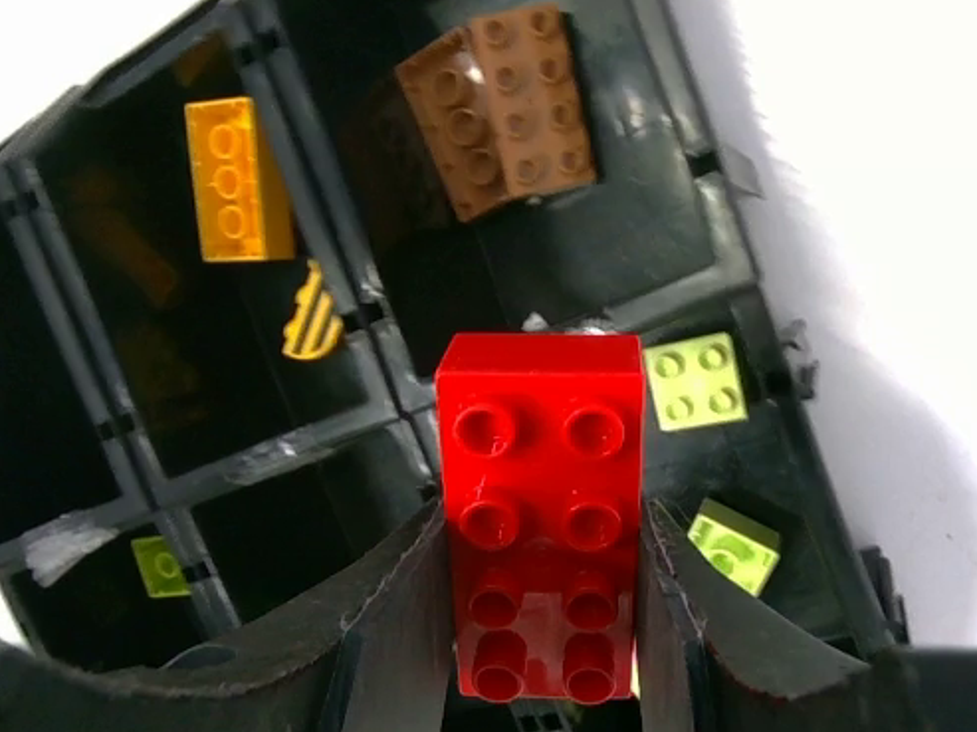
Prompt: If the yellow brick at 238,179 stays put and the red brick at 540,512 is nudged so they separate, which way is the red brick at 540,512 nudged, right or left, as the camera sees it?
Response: right

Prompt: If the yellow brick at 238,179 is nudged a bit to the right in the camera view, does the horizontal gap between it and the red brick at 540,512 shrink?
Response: yes

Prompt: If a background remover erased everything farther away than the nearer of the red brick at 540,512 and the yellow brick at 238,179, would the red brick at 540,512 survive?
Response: yes

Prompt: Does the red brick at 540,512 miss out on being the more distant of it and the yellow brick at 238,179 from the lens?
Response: yes

